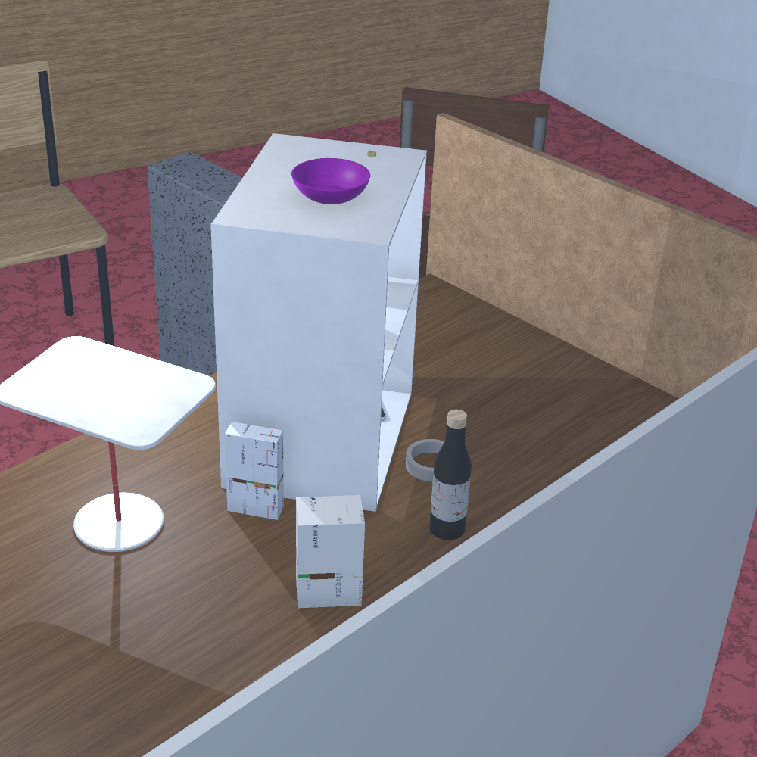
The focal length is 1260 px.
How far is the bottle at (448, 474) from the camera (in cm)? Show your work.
True size ~ 5.8 cm
Edge pixels: (434, 473), (470, 476)
Size in the image = sqrt((470 - 434)**2 + (476 - 473)**2) = 36 px
Depth = focal length * true size / size in the image = 1260 * 5.8 / 36 = 203.0 cm
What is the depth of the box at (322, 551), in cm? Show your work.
True size ~ 10.0 cm
Edge pixels: (296, 551), (363, 551)
Size in the image = 363 - 296 = 67 px
Depth = focal length * true size / size in the image = 1260 * 10.0 / 67 = 188.1 cm
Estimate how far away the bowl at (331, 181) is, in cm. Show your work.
True size ~ 11.6 cm
Edge pixels: (294, 181), (368, 181)
Size in the image = 368 - 294 = 74 px
Depth = focal length * true size / size in the image = 1260 * 11.6 / 74 = 197.5 cm
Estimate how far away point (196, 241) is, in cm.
341.4
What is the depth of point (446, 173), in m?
2.670
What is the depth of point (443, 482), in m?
2.004
